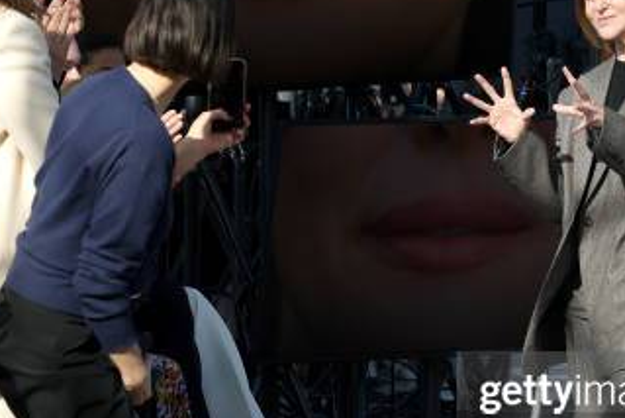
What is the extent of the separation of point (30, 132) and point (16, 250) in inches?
13.7

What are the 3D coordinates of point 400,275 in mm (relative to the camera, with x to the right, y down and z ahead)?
(286, 216, 12650)

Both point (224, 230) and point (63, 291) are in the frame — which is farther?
point (224, 230)

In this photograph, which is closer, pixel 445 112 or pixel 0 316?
pixel 0 316

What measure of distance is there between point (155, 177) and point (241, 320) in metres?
4.67

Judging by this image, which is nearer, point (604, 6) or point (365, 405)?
point (604, 6)

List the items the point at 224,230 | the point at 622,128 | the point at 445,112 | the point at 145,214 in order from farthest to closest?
the point at 445,112 > the point at 224,230 > the point at 622,128 > the point at 145,214

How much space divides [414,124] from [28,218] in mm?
4042

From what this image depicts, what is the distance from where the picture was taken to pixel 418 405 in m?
14.5

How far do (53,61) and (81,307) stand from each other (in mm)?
1795

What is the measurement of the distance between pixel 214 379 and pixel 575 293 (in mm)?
1205

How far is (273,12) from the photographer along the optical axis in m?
11.9

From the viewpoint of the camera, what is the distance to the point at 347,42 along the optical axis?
39.4ft

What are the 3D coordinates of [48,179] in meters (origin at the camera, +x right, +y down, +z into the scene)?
(-0.56, -0.06, 8.24)

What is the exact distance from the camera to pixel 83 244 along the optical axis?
814 cm

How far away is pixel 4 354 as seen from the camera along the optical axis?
832cm

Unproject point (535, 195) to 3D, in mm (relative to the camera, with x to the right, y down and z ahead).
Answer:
(595, -37, 10404)

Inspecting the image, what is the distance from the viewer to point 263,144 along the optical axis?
12491 mm

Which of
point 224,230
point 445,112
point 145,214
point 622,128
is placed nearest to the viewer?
point 145,214

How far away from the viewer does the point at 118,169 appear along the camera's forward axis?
8098 millimetres

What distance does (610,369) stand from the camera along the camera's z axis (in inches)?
399

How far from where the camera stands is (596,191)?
1023 centimetres

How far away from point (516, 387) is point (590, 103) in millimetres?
3427
